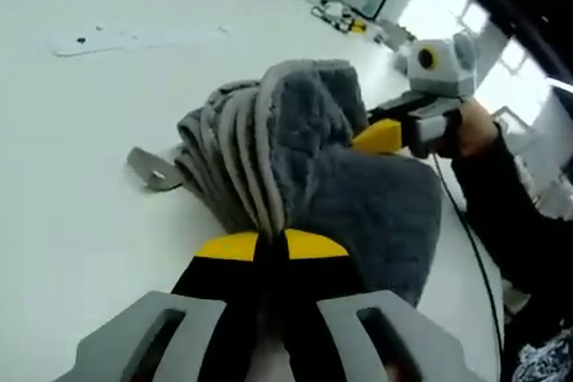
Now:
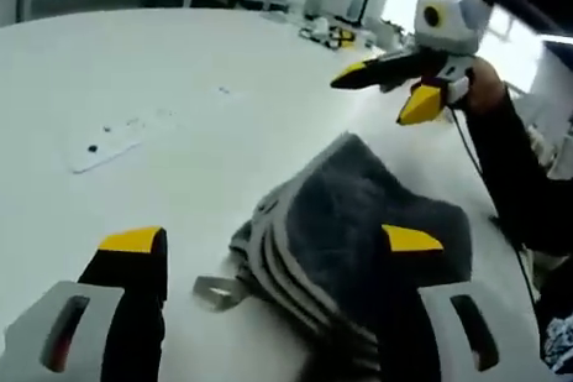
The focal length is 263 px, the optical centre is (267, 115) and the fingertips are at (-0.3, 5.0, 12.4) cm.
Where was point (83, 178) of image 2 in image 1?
[64, 62]
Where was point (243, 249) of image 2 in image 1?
[191, 129]
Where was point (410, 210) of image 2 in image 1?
[381, 159]
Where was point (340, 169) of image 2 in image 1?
[327, 88]
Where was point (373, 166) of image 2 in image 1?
[355, 107]
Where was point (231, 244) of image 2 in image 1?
[180, 123]
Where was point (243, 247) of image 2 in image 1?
[191, 127]
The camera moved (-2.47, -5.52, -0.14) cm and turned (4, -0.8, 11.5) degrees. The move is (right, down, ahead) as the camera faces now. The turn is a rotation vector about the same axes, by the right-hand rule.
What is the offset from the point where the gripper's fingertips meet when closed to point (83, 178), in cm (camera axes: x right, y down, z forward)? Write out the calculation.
Same point in image 1: (64, 62)
Lens distortion: too large to triangulate
Depth by eye ≈ 18.4 cm
Right of the camera ≈ -16.2 cm
Down from the camera ≈ 5.5 cm
Offset = (right, down, depth) - fingertips = (-16.2, 5.5, 18.4) - (-0.3, 5.0, 12.4) = (-15.9, 0.5, 6.0) cm
Is that point where the fingertips would close? no
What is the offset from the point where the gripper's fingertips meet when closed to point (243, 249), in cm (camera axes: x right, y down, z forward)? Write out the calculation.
Same point in image 1: (191, 129)
Lens distortion: too large to triangulate
Depth by eye ≈ 16.0 cm
Right of the camera ≈ -1.6 cm
Down from the camera ≈ 9.0 cm
Offset = (right, down, depth) - fingertips = (-1.6, 9.0, 16.0) - (-0.3, 5.0, 12.4) = (-1.3, 4.0, 3.6) cm
Is that point where the fingertips would close? no
